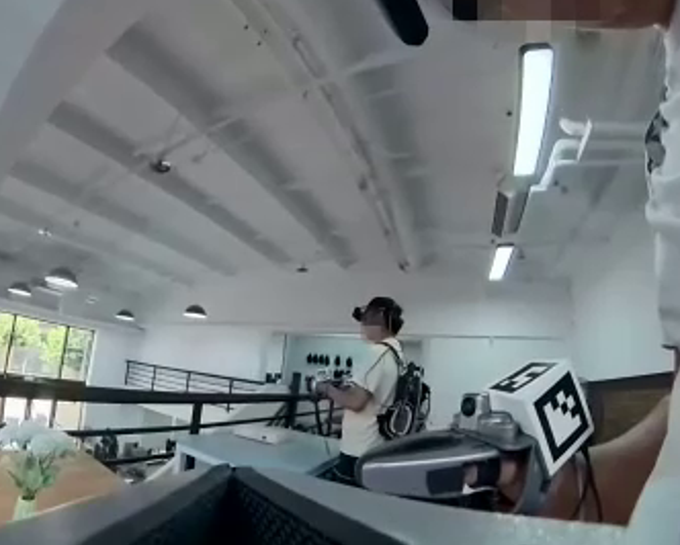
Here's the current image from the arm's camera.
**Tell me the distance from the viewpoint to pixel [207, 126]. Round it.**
9 ft.

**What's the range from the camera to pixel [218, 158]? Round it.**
12 ft.

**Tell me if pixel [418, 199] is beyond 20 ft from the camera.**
No.

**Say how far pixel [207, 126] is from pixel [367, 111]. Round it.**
5 ft.

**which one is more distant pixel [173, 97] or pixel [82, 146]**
Pixel [82, 146].

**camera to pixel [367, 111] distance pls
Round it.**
9 ft.

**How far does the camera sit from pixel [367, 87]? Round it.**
8 ft.

